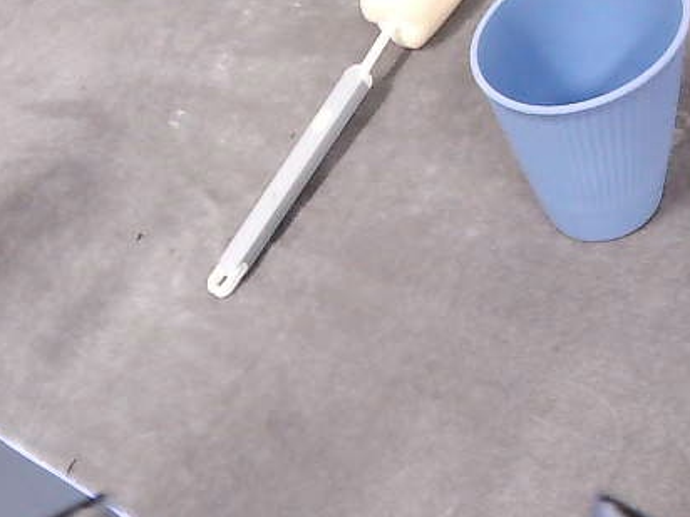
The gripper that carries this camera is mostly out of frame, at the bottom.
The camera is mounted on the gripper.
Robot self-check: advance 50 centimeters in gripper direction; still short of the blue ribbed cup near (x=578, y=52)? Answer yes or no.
No.

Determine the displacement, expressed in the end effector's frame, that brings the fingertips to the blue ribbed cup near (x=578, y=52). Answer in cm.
It's 10 centimeters to the right, 8 centimeters up and 25 centimeters forward in the gripper's frame.

